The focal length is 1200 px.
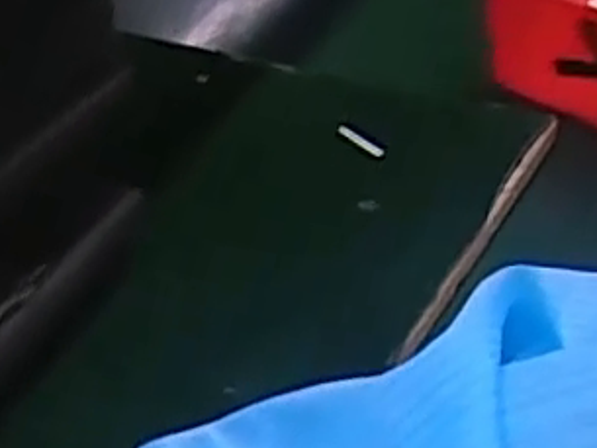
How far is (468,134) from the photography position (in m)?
0.567

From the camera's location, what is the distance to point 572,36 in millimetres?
558

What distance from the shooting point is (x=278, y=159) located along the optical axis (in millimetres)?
550

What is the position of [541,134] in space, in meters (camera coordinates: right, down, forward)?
(0.114, -0.042, 0.559)

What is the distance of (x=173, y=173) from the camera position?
0.514m

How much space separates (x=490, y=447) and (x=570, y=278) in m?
0.124

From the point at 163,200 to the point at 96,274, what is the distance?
0.145 ft

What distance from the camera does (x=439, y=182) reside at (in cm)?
56.1

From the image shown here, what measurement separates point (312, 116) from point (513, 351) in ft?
0.822

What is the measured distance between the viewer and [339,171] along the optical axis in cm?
56.2

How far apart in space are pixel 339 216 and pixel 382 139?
5.5cm

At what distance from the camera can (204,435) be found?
35.7 centimetres

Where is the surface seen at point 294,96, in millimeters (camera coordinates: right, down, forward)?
(-2, -64, 605)

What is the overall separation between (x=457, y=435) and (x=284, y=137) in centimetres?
29.1

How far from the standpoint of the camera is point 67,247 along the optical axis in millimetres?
482

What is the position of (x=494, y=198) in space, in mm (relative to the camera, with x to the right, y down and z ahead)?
(90, -12, 548)

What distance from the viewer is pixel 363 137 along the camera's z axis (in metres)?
0.579
